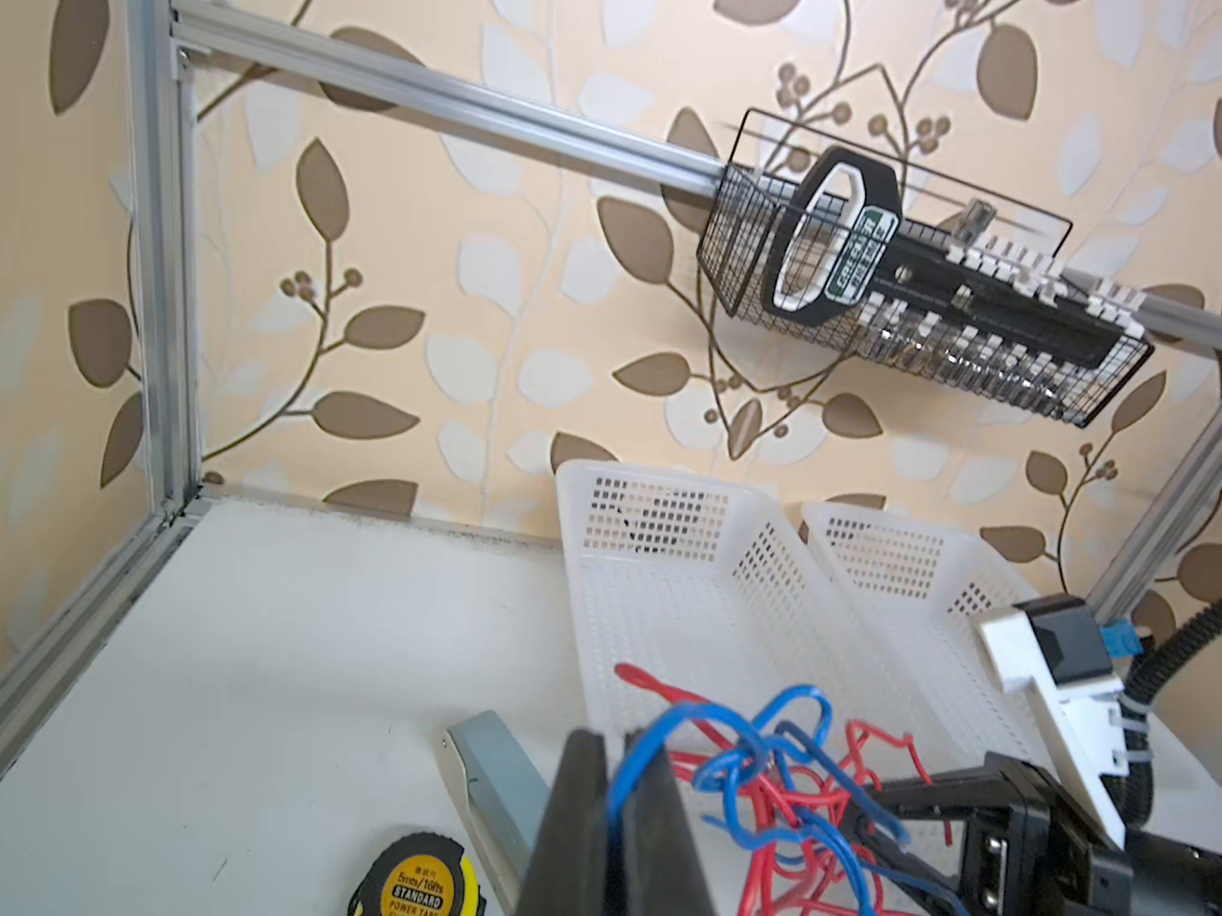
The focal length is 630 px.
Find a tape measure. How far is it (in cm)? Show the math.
Pixel: (414, 904)
Edge pixels: (350, 901), (484, 901)
Span in the image = 484 - 350 = 134 px
Physical span ≈ 7.6 cm
Distance from the camera = focal length × physical span / span in the image = 630 × 7.6 / 134 = 35.7 cm
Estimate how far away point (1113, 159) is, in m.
0.636
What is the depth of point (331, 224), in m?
0.591
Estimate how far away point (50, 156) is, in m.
0.439
